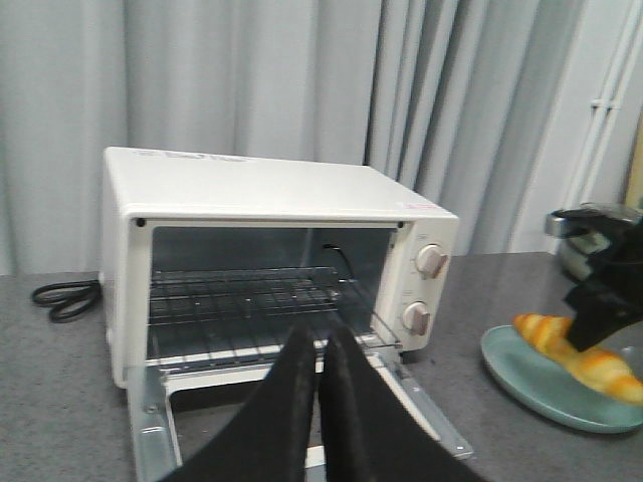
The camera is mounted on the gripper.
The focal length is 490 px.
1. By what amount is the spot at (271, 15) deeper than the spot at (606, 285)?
Just about 197 mm.
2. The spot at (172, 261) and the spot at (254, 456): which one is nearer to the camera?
The spot at (254, 456).
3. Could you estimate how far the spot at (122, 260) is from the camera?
It's 410 mm away.
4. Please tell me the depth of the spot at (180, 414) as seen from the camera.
Roughly 473 mm.
